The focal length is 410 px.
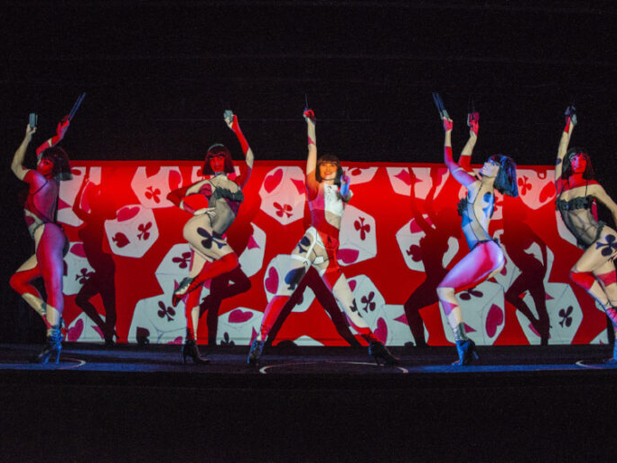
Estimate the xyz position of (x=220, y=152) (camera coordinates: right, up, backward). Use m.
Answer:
(-0.79, 0.71, -3.70)

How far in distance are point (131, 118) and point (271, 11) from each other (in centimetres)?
240

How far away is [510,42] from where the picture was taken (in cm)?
395

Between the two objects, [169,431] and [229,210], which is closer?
[169,431]

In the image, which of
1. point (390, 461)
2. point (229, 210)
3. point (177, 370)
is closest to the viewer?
point (390, 461)

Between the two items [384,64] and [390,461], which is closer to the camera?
[390,461]

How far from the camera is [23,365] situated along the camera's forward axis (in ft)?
9.80

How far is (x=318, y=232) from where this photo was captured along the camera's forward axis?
3.32 m

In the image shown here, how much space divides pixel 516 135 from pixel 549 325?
2.49 meters

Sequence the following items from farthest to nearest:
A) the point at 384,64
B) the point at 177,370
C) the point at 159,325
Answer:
the point at 159,325, the point at 384,64, the point at 177,370

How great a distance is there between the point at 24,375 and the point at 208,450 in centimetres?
118

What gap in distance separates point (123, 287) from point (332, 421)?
3.96 metres

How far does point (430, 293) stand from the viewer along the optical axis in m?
5.06

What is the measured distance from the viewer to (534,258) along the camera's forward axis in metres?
5.16

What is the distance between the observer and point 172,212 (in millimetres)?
5339

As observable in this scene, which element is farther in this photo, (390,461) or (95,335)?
(95,335)

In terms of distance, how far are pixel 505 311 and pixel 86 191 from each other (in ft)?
18.4

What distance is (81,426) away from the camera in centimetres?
208

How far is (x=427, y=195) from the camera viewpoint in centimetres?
526

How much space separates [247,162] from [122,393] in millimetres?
2132

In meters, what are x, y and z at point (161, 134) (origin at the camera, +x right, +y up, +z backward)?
(-1.90, 1.26, -5.35)

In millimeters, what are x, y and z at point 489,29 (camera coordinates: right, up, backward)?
(1746, 1950, -3863)

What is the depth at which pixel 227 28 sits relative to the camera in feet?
12.9
